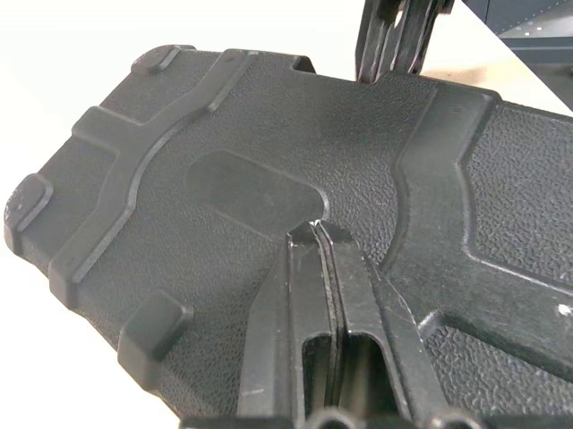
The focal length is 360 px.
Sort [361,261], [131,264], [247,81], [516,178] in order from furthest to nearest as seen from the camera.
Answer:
1. [247,81]
2. [131,264]
3. [516,178]
4. [361,261]

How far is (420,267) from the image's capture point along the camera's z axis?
0.322 ft

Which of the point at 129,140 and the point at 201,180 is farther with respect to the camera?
the point at 129,140

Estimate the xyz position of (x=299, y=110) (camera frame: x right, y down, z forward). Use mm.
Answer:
(5, -43, 143)

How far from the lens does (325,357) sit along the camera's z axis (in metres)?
0.060

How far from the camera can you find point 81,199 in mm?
162

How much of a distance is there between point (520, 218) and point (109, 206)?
150 mm

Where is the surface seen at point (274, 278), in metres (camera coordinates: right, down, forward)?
(-0.002, 0.013, 0.072)

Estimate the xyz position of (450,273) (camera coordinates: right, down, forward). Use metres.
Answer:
(0.044, 0.015, 0.095)

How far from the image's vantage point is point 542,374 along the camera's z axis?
79mm

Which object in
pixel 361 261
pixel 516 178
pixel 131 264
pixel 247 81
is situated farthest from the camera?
pixel 247 81

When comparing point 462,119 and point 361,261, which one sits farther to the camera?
point 462,119

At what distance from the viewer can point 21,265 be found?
0.186m

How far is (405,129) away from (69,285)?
0.456 ft

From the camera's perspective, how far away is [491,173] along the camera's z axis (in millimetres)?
106

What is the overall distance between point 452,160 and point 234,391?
0.096 meters

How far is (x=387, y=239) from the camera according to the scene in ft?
0.348

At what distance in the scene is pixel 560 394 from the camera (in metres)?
0.076

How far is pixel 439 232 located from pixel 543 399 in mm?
45

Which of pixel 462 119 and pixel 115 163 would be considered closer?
pixel 462 119

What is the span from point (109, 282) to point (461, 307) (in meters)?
0.119

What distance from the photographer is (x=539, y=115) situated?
0.359ft

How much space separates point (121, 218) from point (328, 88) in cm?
10.0
